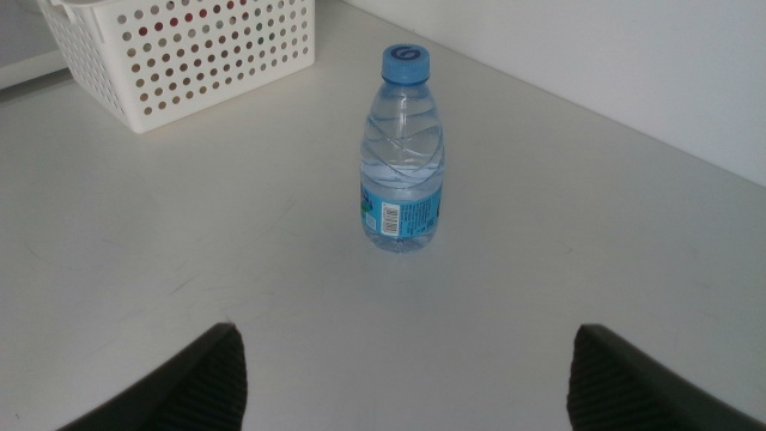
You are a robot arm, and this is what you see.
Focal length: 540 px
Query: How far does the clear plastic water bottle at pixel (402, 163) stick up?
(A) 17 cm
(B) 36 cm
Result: A
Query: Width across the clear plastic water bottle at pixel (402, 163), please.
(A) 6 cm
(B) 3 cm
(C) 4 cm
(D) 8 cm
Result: A
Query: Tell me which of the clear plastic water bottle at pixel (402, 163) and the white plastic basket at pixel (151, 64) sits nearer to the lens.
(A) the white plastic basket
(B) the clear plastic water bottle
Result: B
